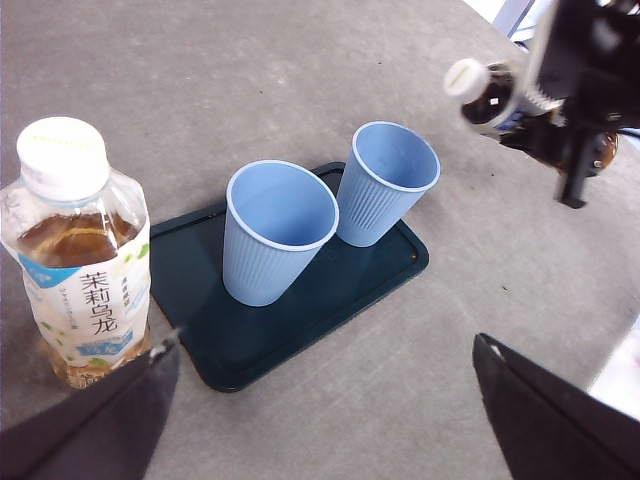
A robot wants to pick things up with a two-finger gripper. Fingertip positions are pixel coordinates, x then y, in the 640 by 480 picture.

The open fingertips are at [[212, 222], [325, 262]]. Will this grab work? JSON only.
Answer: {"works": true}

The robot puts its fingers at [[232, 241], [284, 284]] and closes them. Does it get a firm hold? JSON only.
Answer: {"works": false, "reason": "finger_hits_object"}

